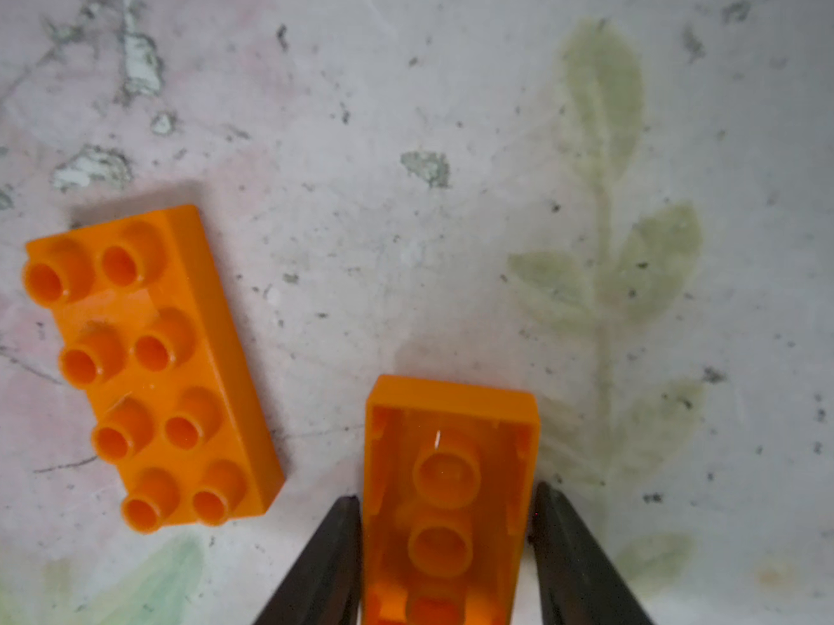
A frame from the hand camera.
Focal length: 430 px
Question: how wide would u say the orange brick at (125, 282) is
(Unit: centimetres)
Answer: The orange brick at (125, 282) is roughly 3.3 centimetres across.

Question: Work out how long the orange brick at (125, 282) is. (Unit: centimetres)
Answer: The estimate for the length of the orange brick at (125, 282) is 5.9 centimetres.

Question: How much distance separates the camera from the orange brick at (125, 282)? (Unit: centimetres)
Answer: The z-distance from the camera to the orange brick at (125, 282) is 8.0 centimetres.

